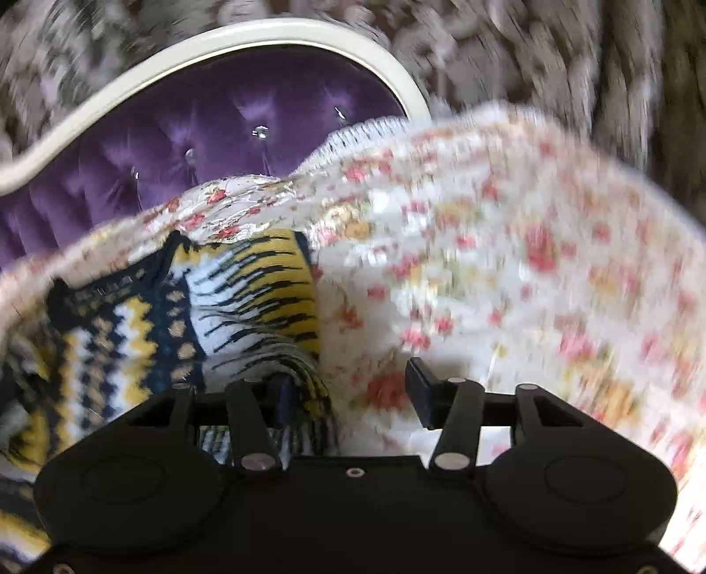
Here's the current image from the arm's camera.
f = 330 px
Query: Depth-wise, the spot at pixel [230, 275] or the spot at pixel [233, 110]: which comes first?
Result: spot at pixel [230, 275]
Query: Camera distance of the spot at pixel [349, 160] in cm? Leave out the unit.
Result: 34.7
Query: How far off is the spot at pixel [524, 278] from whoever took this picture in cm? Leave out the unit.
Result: 19.1
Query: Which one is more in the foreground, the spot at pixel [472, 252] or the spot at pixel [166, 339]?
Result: spot at pixel [166, 339]
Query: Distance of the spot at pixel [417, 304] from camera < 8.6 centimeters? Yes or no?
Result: No
